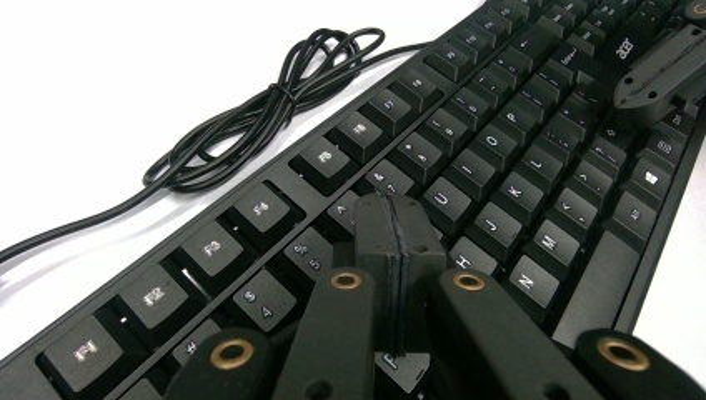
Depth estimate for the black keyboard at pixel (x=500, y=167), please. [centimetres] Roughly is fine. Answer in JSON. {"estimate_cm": 14}
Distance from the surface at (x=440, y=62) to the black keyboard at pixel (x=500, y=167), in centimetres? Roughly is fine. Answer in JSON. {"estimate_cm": 6}
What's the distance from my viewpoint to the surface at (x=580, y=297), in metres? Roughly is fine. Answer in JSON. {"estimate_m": 0.12}
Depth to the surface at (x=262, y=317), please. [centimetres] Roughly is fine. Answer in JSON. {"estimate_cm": 10}
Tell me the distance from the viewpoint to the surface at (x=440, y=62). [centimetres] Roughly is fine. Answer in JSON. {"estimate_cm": 17}
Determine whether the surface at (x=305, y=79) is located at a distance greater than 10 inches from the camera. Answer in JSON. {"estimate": false}
